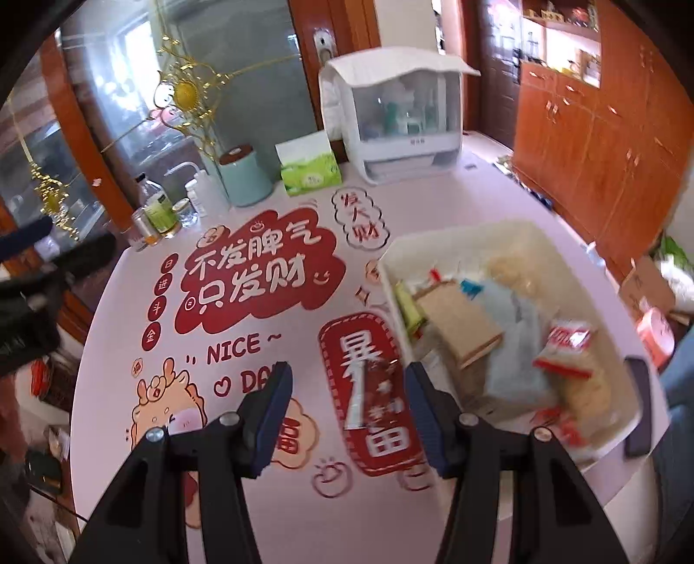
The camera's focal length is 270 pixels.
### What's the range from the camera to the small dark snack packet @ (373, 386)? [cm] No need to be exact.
28 cm

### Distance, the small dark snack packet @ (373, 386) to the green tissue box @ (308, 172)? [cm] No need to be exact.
47 cm

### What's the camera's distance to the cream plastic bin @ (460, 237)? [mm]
316 mm

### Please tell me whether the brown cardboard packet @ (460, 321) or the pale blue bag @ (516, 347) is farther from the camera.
the brown cardboard packet

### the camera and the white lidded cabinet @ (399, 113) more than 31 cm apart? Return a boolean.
true

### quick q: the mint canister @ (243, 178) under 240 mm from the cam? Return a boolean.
false

